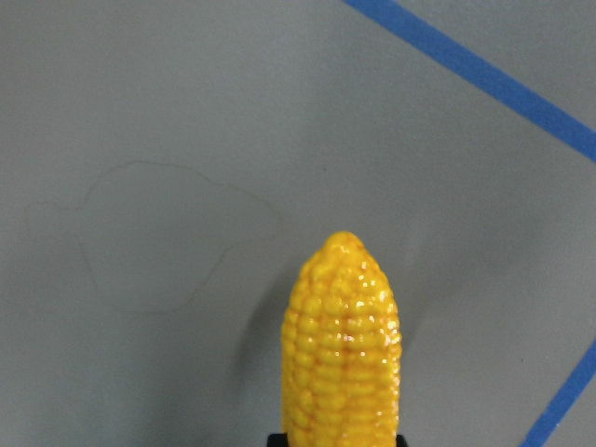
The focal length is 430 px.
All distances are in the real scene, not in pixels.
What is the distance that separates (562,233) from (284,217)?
121 millimetres

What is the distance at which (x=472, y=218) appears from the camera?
0.603 feet

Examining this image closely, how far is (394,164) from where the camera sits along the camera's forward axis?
0.179 meters

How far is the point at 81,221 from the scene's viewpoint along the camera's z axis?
0.182 metres

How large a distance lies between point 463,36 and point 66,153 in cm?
16.7

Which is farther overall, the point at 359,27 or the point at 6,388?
the point at 6,388

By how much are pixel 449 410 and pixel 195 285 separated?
0.426 ft

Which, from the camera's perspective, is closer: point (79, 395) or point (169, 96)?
point (169, 96)

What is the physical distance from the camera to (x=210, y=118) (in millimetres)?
175

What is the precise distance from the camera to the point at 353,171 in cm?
18.0

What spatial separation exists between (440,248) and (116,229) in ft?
0.456

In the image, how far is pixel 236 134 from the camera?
0.579ft

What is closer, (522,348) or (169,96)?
(169,96)

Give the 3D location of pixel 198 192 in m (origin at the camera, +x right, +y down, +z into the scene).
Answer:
(-0.042, -0.012, 0.180)

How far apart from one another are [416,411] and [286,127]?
0.463ft

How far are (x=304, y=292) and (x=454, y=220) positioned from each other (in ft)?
0.266

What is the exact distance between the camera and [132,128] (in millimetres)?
175

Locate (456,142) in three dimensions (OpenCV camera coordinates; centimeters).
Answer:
(6.6, -3.3, 17.8)

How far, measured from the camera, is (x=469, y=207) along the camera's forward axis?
18.3 centimetres

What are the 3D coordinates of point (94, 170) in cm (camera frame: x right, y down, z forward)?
(-8.5, -2.1, 17.8)

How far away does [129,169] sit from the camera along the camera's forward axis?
0.585 feet
